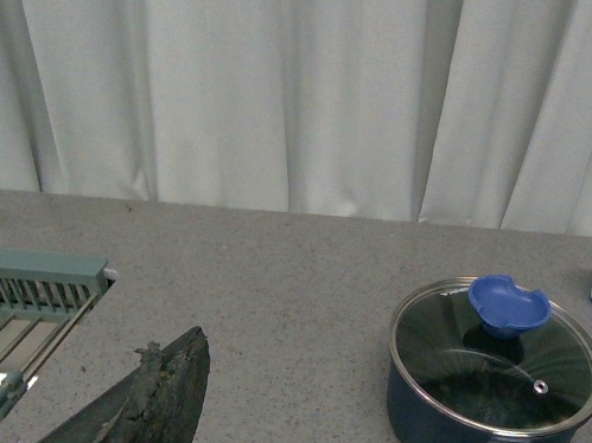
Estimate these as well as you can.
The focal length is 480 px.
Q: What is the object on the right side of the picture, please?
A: It is a dark cooking pot with a glass lid.
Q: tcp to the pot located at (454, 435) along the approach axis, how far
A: 146 millimeters
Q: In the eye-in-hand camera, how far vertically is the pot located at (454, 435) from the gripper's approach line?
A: down 206 millimeters
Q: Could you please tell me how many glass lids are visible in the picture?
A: There is one glass lid.
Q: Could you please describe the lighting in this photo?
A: Soft, fairly even lighting.
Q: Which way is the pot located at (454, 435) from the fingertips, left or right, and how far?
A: right 57 millimeters
